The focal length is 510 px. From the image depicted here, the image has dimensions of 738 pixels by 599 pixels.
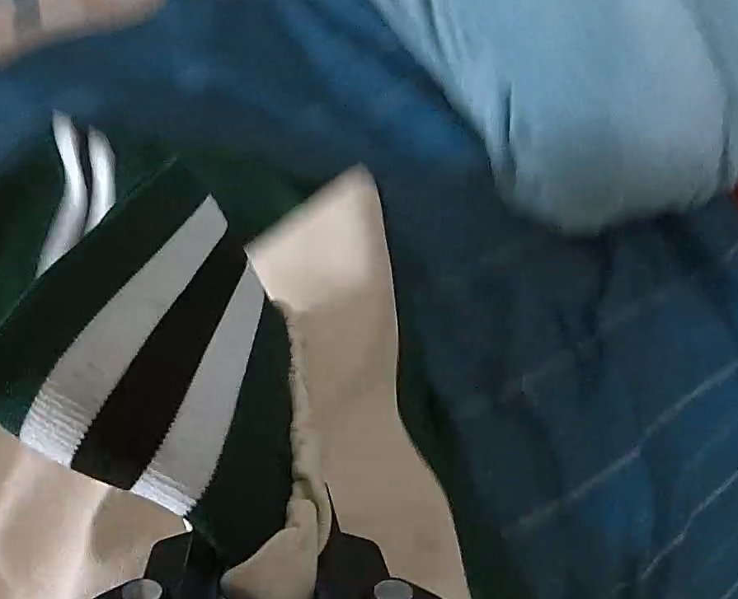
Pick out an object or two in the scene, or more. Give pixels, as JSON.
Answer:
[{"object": "striped cuff", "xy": [141, 361]}]

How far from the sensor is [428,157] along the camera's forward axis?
302mm

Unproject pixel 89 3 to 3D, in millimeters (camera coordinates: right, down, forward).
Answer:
(-214, -262, 324)

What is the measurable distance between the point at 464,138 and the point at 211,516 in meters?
0.29

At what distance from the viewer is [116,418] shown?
0.07m

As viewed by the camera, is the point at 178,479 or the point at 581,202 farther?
the point at 581,202

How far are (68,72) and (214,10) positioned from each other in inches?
4.89

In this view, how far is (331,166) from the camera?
0.29 metres

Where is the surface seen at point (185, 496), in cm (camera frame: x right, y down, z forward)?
(-2.9, 3.2, 7.3)

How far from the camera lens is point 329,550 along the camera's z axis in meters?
0.09

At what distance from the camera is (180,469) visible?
0.07m

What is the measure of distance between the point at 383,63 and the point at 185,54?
0.450 feet

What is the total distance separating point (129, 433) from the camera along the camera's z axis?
0.07 metres

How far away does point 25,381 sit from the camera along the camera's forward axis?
5.5 cm

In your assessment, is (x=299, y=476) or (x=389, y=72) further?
(x=389, y=72)

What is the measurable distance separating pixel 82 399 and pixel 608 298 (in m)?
0.28

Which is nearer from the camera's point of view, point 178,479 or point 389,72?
point 178,479

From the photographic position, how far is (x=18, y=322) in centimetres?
5.7
